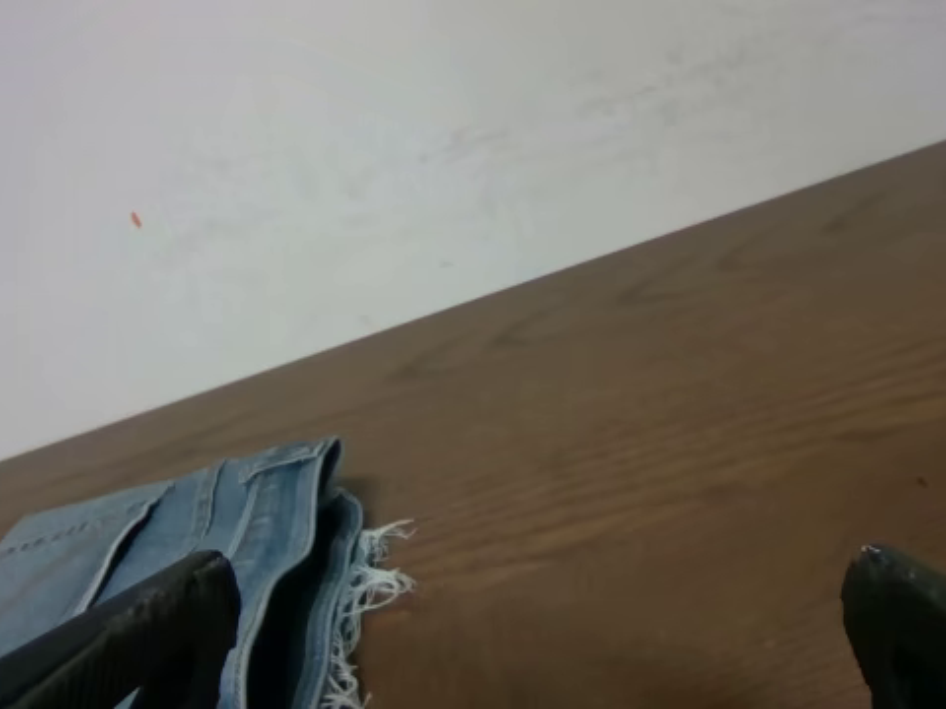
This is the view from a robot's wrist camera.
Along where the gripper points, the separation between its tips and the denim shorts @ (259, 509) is 18.1 cm.
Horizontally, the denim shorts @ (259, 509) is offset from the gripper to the left.
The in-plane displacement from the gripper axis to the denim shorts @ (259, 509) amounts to 14.1 cm left and 13.7 cm down.
